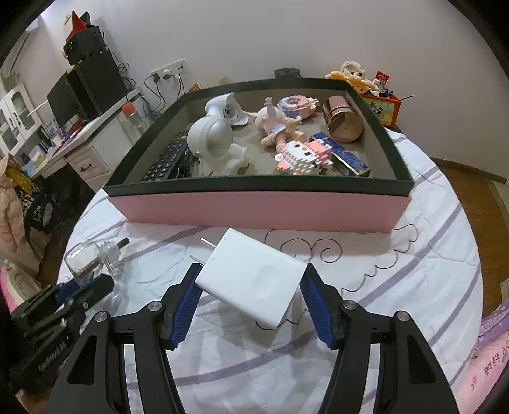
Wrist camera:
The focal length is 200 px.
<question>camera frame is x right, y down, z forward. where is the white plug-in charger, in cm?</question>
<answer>(0.2, 3.0, 9.9)</answer>
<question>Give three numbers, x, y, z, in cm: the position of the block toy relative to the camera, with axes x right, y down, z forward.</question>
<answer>(4.9, -5.6, 16.7)</answer>
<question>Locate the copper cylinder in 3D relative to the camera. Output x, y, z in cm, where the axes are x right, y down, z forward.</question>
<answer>(10.7, -11.2, 18.9)</answer>
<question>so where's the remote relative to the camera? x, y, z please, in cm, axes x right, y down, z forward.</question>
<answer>(-10.8, -7.0, 22.6)</answer>
